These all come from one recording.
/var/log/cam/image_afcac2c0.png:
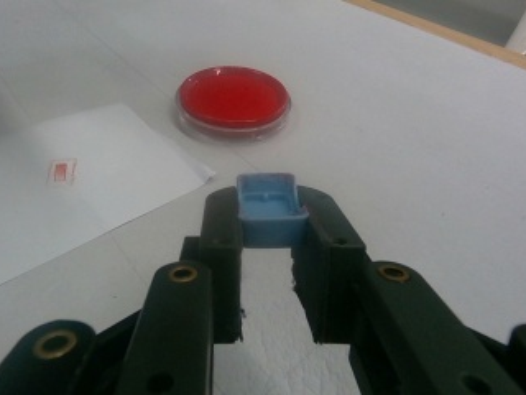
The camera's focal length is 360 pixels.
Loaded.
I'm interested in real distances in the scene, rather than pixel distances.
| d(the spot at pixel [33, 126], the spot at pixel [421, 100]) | 28.7 cm |
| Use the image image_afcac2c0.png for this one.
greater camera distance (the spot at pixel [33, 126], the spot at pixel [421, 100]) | the spot at pixel [421, 100] |
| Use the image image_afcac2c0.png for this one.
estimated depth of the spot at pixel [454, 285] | 17.5 cm |
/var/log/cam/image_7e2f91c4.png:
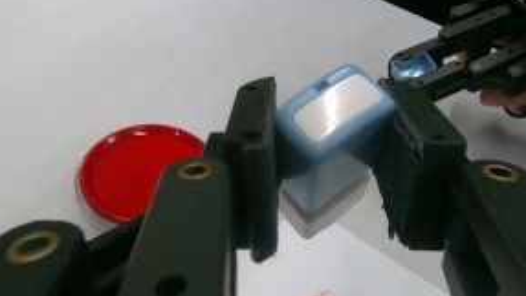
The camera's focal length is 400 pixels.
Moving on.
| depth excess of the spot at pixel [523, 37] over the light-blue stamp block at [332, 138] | 15.8 cm |
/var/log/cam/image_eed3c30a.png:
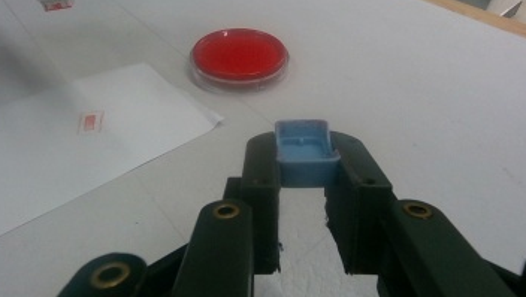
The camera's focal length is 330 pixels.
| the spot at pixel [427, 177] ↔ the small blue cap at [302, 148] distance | 13.4 cm |
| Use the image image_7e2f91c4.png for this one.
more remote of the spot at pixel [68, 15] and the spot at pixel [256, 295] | the spot at pixel [68, 15] |
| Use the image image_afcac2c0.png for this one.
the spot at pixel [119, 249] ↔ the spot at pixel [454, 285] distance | 16.0 cm |
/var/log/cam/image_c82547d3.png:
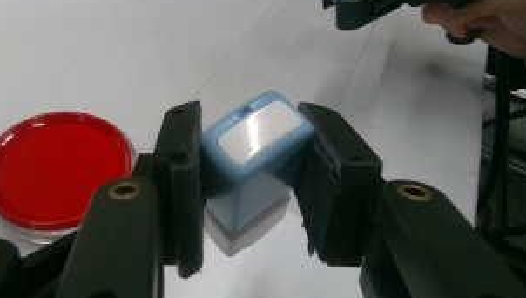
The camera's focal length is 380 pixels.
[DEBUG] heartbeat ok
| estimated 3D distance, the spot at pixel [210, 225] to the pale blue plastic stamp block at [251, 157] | 3.0 cm |
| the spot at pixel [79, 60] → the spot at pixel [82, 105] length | 4.6 cm |
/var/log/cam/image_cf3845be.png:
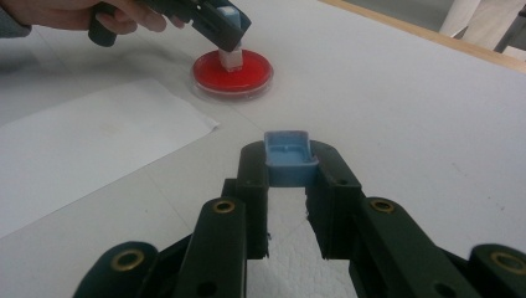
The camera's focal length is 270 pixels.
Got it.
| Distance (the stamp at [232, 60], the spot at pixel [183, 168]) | 11.7 cm |
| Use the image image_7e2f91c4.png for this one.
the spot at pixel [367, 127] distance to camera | 8.9 cm |
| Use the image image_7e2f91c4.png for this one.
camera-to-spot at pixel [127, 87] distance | 30.6 cm |
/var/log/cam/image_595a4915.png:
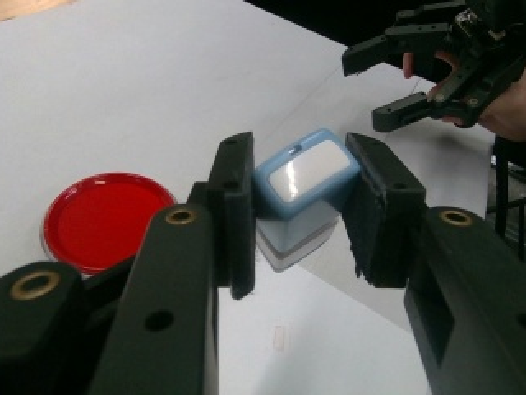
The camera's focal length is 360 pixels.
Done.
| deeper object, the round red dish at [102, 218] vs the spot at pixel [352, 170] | the round red dish at [102, 218] |
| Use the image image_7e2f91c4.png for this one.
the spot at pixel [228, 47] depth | 36.7 cm |
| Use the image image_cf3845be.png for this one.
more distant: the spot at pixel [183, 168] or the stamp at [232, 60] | the stamp at [232, 60] |
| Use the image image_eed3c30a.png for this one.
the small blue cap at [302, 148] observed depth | 9.7 cm |
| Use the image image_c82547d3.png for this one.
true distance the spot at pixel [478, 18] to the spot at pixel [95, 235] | 27.7 cm |
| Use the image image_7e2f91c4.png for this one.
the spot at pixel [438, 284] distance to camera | 22.8 cm |
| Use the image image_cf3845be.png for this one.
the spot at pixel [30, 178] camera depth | 17.8 cm |
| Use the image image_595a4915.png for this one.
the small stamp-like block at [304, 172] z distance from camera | 9.5 cm |
